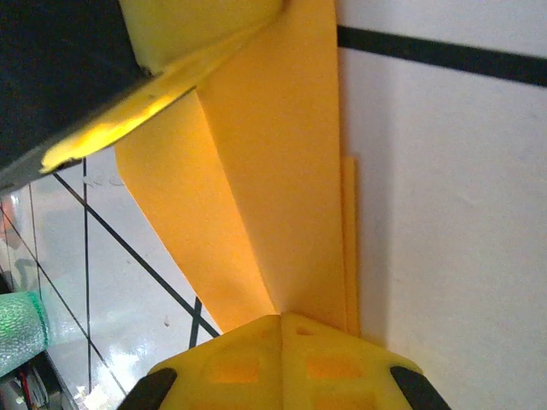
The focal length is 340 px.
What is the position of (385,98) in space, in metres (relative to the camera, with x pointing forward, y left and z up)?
(0.066, -0.022, 0.021)

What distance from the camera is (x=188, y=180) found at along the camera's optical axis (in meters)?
0.11

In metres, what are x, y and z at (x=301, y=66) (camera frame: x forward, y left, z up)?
(0.073, -0.006, 0.031)

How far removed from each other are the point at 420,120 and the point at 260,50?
0.125ft

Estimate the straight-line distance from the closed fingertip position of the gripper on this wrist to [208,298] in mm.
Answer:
33

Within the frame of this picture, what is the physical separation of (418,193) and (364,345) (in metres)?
0.03

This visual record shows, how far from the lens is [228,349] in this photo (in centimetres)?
7.1

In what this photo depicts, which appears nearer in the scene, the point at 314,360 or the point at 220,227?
the point at 314,360

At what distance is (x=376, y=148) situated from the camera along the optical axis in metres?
0.07

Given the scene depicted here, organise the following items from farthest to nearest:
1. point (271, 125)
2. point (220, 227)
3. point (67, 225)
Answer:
point (67, 225)
point (220, 227)
point (271, 125)

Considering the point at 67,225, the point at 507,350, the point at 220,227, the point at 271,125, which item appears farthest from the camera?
the point at 67,225

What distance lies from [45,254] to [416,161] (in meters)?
0.28

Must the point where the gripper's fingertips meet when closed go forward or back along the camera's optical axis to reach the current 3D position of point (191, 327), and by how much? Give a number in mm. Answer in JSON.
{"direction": "forward", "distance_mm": 38}

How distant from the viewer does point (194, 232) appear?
11.1 centimetres

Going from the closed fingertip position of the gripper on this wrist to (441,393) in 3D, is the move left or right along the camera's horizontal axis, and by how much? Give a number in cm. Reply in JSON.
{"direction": "right", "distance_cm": 3.3}

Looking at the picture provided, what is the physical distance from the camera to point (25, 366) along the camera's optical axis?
342 millimetres

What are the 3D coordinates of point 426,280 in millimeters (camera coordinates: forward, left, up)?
(67, -31, -14)

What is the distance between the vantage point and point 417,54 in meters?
0.06

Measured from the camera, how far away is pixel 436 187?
6.2cm

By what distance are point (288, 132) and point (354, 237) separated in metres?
0.03

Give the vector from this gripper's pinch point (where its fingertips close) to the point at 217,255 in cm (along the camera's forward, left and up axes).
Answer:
(1.4, 2.0, 1.9)

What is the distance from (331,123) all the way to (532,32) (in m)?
0.04

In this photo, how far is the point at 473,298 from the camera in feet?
0.20

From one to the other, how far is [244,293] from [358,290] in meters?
0.04

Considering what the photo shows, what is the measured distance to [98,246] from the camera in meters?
0.18

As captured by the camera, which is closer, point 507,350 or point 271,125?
point 507,350
